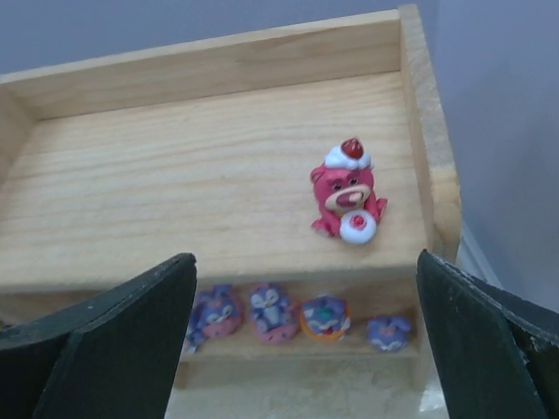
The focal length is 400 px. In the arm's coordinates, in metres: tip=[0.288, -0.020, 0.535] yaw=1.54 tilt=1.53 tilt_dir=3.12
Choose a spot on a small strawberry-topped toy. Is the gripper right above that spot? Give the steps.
Small strawberry-topped toy: at (352, 210)
Where the gripper would land: (341, 341)
Offset right in the image ≈ 0.014 m
Offset up in the image ≈ 0.067 m
Image right, in the arm's axes = (cos(yaw), sin(yaw)) = (cos(1.54), sin(1.54)) = (0.031, 1.000)
Image up, in the arm's axes = (-sin(yaw), cos(yaw)) = (-1.000, 0.031)
Move = offset right × image right + offset up × image up = 0.014 × (0.031, 1.000) + 0.067 × (-1.000, 0.031) = (-0.067, 0.016) m
New position = tip + move = (0.288, -0.020) + (-0.067, 0.016) = (0.221, -0.004) m
Length of the move = √((-0.067)² + 0.016²) = 0.069 m
Lined up (within 0.02 m)? 0.069 ≥ 0.02, so no
